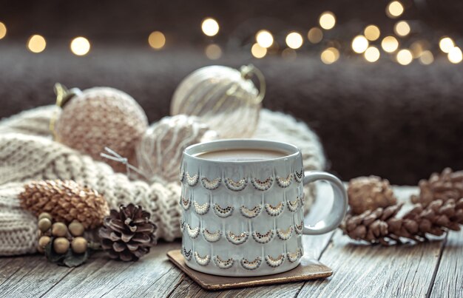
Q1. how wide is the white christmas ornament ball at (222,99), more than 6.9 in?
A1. no

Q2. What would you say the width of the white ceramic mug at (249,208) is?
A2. Around 3.7 in, I'd say.

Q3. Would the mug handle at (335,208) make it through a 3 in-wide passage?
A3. yes

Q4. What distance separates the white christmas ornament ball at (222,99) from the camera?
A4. That's 39.9 in.

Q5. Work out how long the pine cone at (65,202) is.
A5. Roughly 2.7 in.

